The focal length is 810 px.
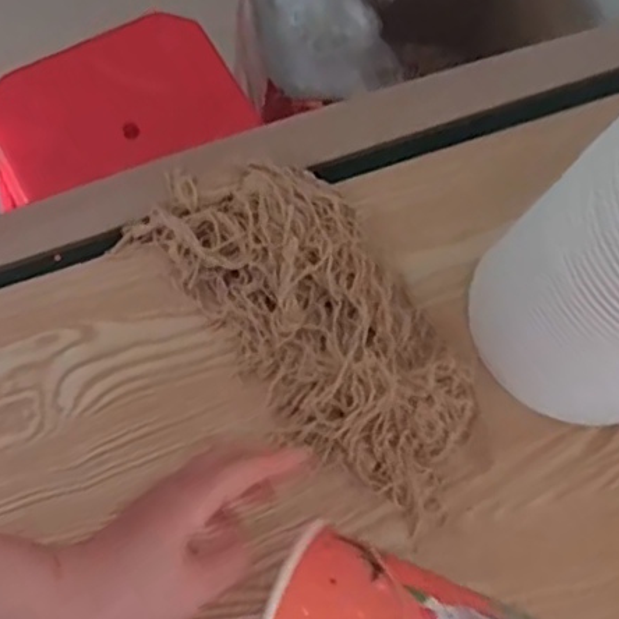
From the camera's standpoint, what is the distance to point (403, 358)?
62.8 centimetres

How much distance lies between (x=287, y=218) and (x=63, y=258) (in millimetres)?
196

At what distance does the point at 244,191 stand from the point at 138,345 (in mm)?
149

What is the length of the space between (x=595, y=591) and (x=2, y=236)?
0.526 meters

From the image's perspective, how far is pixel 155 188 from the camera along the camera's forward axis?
69.1cm

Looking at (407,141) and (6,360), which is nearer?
(6,360)

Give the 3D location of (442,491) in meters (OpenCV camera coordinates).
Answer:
(0.094, 0.132, 0.646)

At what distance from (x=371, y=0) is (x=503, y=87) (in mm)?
423

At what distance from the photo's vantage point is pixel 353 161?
0.717 meters

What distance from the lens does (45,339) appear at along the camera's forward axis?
2.069ft

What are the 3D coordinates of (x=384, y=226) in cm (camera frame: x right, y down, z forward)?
(6.1, -7.1, 70.0)

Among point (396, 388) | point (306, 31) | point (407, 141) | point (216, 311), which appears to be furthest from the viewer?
point (306, 31)

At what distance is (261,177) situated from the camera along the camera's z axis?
2.112ft

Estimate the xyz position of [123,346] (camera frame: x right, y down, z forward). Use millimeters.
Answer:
(-149, 30, 642)

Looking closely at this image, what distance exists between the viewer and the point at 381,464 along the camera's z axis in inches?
24.31

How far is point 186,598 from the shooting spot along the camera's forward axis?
40.4cm

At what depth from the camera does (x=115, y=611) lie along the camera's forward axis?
387mm

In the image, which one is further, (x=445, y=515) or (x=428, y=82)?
(x=428, y=82)

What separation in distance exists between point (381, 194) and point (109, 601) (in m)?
0.431

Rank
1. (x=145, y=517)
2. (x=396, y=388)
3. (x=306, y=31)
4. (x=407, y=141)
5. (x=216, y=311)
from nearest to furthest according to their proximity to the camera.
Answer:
(x=145, y=517) < (x=396, y=388) < (x=216, y=311) < (x=407, y=141) < (x=306, y=31)

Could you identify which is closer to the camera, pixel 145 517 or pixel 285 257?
pixel 145 517

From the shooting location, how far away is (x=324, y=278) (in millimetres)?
633

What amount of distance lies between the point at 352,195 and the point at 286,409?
0.190m
